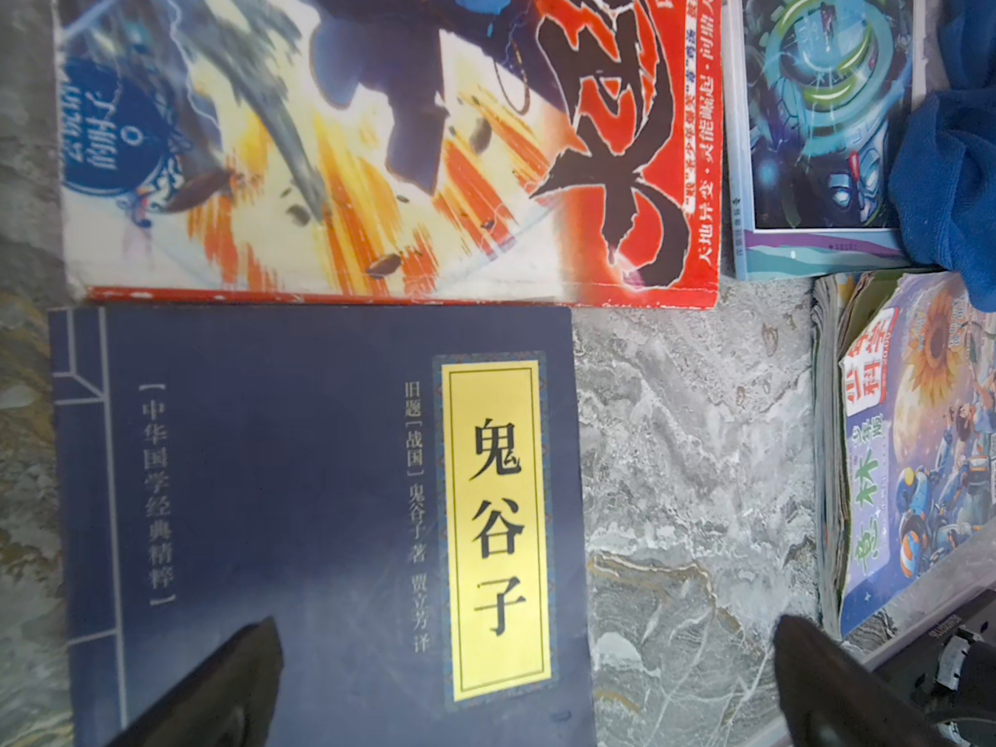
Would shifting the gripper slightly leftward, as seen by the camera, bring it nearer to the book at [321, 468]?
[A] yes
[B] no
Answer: A
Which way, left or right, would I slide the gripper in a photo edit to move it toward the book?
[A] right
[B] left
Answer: B
